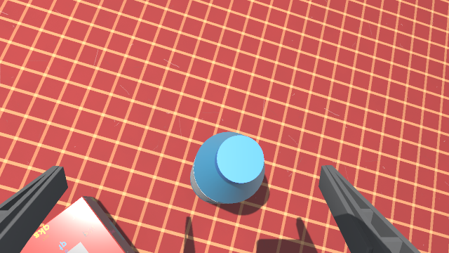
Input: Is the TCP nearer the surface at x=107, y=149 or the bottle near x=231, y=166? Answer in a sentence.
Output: The bottle near x=231, y=166 sits closer.
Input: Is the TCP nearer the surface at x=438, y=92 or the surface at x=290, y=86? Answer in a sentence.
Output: The surface at x=290, y=86 sits closer.
